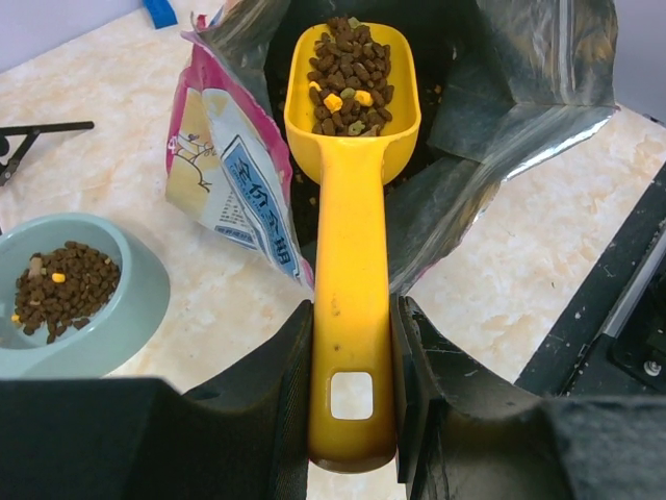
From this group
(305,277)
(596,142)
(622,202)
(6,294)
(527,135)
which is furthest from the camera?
(596,142)

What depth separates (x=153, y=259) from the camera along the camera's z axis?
431 millimetres

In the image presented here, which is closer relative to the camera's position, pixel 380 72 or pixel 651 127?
pixel 380 72

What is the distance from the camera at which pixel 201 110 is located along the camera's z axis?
27.1cm

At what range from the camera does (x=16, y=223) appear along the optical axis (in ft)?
1.555

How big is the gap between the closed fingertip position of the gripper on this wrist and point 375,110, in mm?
103

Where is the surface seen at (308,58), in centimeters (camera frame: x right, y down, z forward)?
(-1.2, -9.5, 22.4)

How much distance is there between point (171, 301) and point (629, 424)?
17.09 inches

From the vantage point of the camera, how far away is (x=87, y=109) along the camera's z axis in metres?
0.561

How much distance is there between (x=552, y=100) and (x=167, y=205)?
1.297ft

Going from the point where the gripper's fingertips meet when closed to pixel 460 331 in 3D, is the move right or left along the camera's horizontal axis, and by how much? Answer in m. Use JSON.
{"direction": "right", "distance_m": 0.110}

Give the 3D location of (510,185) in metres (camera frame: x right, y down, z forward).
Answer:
(0.202, -0.073, 0.501)

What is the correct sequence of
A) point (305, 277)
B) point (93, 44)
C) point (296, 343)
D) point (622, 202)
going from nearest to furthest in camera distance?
point (296, 343) < point (305, 277) < point (622, 202) < point (93, 44)

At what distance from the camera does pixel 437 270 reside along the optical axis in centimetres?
44.5

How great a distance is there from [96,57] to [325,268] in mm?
630

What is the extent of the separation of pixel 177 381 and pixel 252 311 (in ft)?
0.282

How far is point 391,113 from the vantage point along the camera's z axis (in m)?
0.206

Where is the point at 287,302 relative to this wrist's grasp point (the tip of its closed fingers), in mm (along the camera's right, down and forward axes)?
(-51, 30, 278)

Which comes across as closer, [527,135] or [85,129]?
[527,135]

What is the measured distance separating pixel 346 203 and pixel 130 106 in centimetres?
51.2

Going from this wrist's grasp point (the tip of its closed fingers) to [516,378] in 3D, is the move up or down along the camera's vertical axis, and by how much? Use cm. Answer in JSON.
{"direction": "down", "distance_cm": 9.4}

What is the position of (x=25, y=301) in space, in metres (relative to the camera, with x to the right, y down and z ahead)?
(-0.269, 0.045, 0.406)

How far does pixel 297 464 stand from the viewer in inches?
3.51

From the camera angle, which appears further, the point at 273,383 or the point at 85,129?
the point at 85,129

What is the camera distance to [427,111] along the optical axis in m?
0.398

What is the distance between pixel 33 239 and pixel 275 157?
31.3 centimetres

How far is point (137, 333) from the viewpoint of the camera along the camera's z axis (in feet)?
1.299
